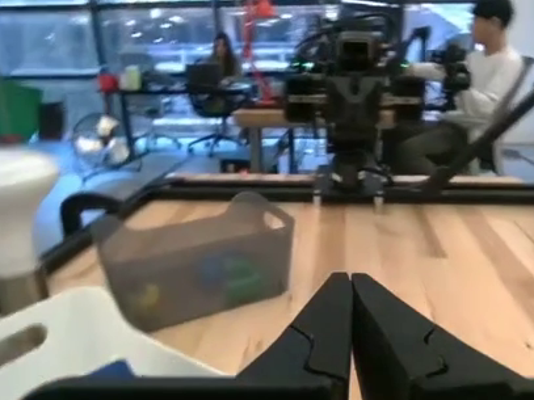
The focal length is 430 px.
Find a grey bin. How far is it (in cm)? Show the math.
Location: (200, 266)
Endpoints: (106, 277), (291, 245)
Size in the image = √((291 − 106)² + (277 − 245)²) = 188 px
Physical size ≈ 17.8 cm
Depth = focal length × physical size ÷ size in the image = 430 × 17.8 ÷ 188 = 40.7 cm
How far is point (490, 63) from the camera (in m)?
2.19
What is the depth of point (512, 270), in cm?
51.7
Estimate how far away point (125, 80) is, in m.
4.37
